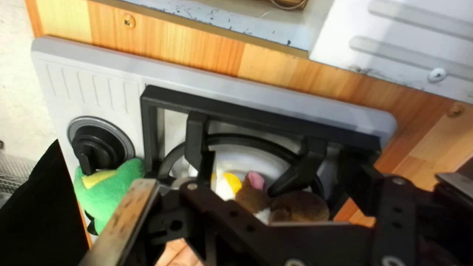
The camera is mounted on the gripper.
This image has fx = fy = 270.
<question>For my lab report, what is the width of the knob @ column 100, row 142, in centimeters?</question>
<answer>About 3.2 centimeters, judging by the image.</answer>
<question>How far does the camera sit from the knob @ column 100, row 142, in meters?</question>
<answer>The camera is 0.182 meters from the knob @ column 100, row 142.</answer>
